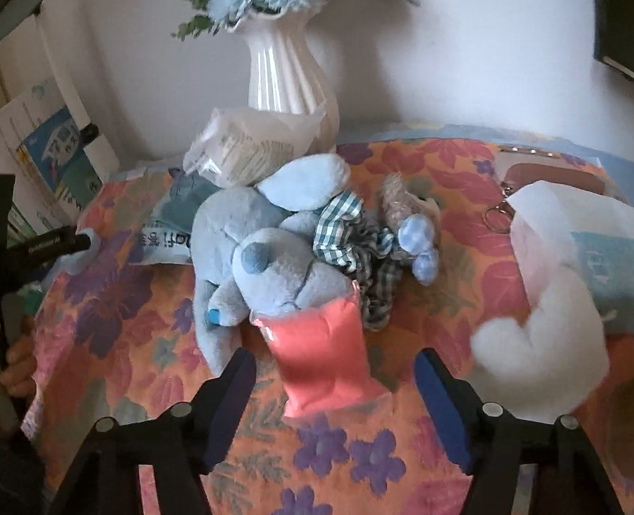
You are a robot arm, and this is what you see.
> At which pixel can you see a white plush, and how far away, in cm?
<546, 349>, 8 cm
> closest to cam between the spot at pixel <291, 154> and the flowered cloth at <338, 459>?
the flowered cloth at <338, 459>
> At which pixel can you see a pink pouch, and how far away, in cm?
<325, 358>, 11 cm
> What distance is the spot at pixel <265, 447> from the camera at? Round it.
13 cm
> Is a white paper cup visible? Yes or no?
no
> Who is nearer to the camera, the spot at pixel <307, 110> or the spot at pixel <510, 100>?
the spot at pixel <307, 110>
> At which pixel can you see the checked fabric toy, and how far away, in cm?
<366, 247>, 16 cm
